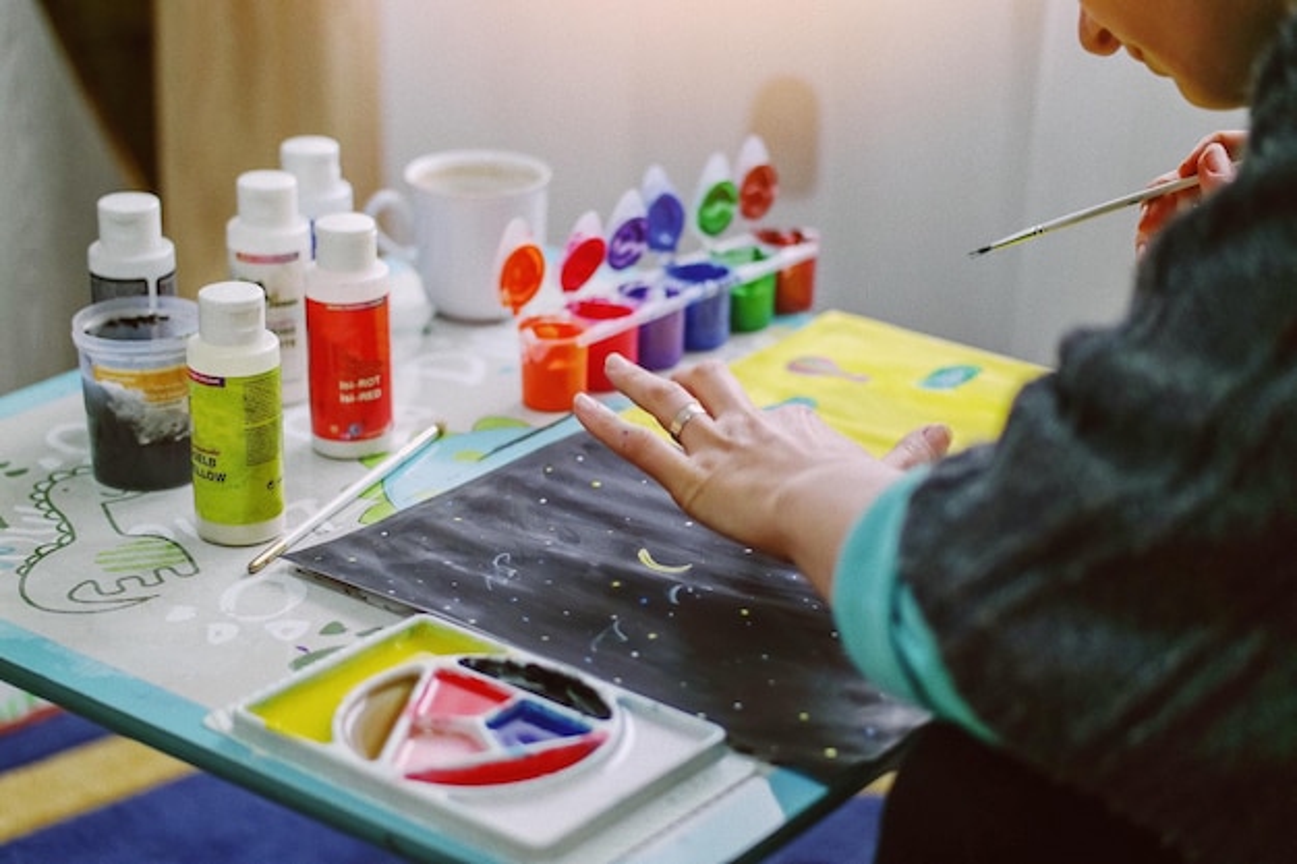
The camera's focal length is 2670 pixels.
Operator: Depth estimate for the paintbrush seen at (1088,214), please.
Robot: about 116.7 centimeters
Operator: Depth estimate for the black paper with stars seen at (630,599), please.
Robot: about 104.1 centimeters
Operator: Depth estimate for the watercolor palette, please.
Robot: about 94.3 centimeters
Operator: Depth estimate for the red paint bottle seen at (349,340), please.
Robot: about 115.5 centimeters
Operator: Depth estimate for the yellow paper seen at (885,380), please.
Robot: about 128.0 centimeters
Operator: Depth estimate for the paint bottle seen at (237,417), please.
Robot: about 106.8 centimeters
Operator: What's the camera depth reading for the point at (481,440)?
Robot: about 119.7 centimeters
